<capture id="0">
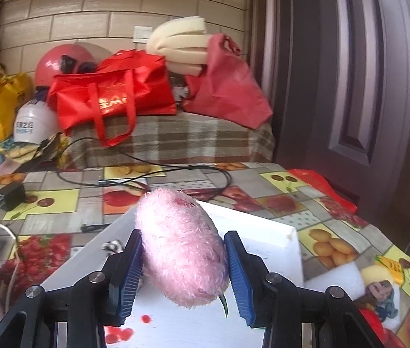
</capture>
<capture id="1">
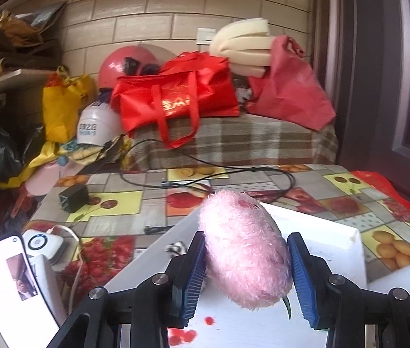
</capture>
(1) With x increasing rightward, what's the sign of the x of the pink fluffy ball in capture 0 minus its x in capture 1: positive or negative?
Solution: Negative
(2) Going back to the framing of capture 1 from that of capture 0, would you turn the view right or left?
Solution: Left
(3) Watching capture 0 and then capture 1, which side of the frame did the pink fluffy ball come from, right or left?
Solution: Left
